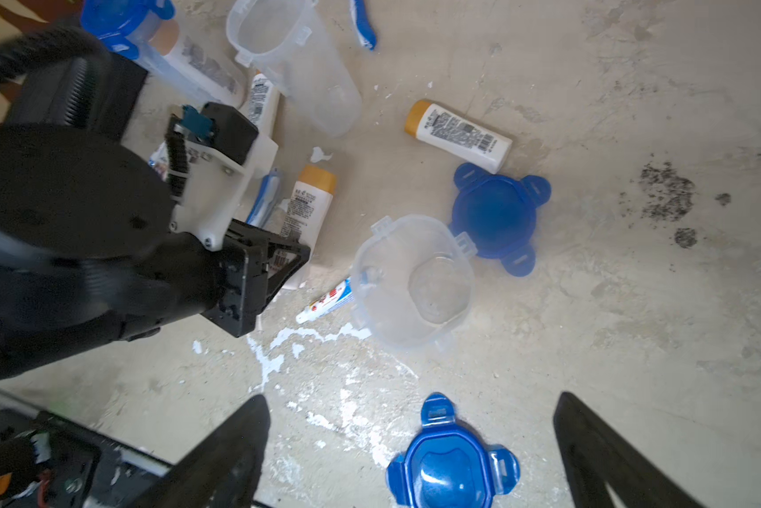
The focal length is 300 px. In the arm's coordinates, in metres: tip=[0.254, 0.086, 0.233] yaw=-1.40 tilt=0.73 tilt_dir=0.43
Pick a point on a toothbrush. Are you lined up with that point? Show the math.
Toothbrush: pixel (365, 32)
Where the gripper would land if lowered vertically: (458, 348)
Gap right in the image ≈ -0.109 m
Gap up in the image ≈ 0.364 m
Image right, in the arm's axes = (cos(yaw), sin(yaw)) = (cos(-1.40), sin(-1.40)) = (0.170, -0.985)
Image up, in the arm's axes = (-sin(yaw), cos(yaw)) = (0.985, 0.170)
Move = gap right × image right + gap up × image up = -0.109 × (0.170, -0.985) + 0.364 × (0.985, 0.170) = (0.340, 0.169) m
Goal = tip + move = (0.254, 0.086) + (0.340, 0.169) = (0.594, 0.255) m
Length of the move = √(0.340² + 0.169²) = 0.380 m
Lined up (within 0.02 m)? 0.380 ≥ 0.02, so no
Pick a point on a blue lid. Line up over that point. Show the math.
Blue lid: pixel (495, 204)
Where the gripper would land if lowered vertically: (458, 348)
Gap right in the image ≈ 0.043 m
Gap up in the image ≈ 0.139 m
Image right, in the arm's axes = (cos(yaw), sin(yaw)) = (cos(-1.40), sin(-1.40)) = (0.170, -0.985)
Image up, in the arm's axes = (-sin(yaw), cos(yaw)) = (0.985, 0.170)
Move = gap right × image right + gap up × image up = 0.043 × (0.170, -0.985) + 0.139 × (0.985, 0.170) = (0.144, -0.019) m
Goal = tip + move = (0.254, 0.086) + (0.144, -0.019) = (0.398, 0.067) m
Length of the move = √(0.144² + (-0.019)²) = 0.145 m
Lined up to begin with (within 0.02 m)? 0.145 ≥ 0.02, so no
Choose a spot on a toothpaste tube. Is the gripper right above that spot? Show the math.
Toothpaste tube: pixel (338, 296)
Where the gripper would land if lowered vertically: (458, 348)
Gap right in the image ≈ -0.128 m
Gap up in the image ≈ 0.048 m
Image right, in the arm's axes = (cos(yaw), sin(yaw)) = (cos(-1.40), sin(-1.40)) = (0.170, -0.985)
Image up, in the arm's axes = (-sin(yaw), cos(yaw)) = (0.985, 0.170)
Move = gap right × image right + gap up × image up = -0.128 × (0.170, -0.985) + 0.048 × (0.985, 0.170) = (0.026, 0.134) m
Goal = tip + move = (0.254, 0.086) + (0.026, 0.134) = (0.280, 0.220) m
Length of the move = √(0.026² + 0.134²) = 0.136 m
Lined up (within 0.02 m)? 0.136 ≥ 0.02, so no
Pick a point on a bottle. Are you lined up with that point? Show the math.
Bottle: pixel (433, 124)
Where the gripper would land if lowered vertically: (458, 348)
Gap right in the image ≈ -0.019 m
Gap up in the image ≈ 0.223 m
Image right, in the arm's axes = (cos(yaw), sin(yaw)) = (cos(-1.40), sin(-1.40)) = (0.170, -0.985)
Image up, in the arm's axes = (-sin(yaw), cos(yaw)) = (0.985, 0.170)
Move = gap right × image right + gap up × image up = -0.019 × (0.170, -0.985) + 0.223 × (0.985, 0.170) = (0.216, 0.057) m
Goal = tip + move = (0.254, 0.086) + (0.216, 0.057) = (0.470, 0.143) m
Length of the move = √(0.216² + 0.057²) = 0.223 m
Lined up (within 0.02 m)? 0.223 ≥ 0.02, so no
